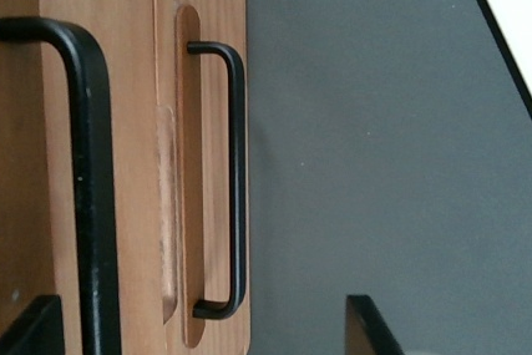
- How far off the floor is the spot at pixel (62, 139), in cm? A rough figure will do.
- Roughly 26 centimeters
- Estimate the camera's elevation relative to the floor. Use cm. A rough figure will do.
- Roughly 39 centimeters
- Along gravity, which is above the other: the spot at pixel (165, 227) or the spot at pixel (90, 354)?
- The spot at pixel (90, 354)
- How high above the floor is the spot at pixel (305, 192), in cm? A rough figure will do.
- Roughly 0 centimeters
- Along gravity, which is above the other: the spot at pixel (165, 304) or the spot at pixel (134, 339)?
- The spot at pixel (134, 339)
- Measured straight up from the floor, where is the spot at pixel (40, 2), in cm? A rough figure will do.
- Roughly 26 centimeters
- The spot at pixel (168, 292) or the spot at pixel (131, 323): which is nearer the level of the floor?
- The spot at pixel (168, 292)
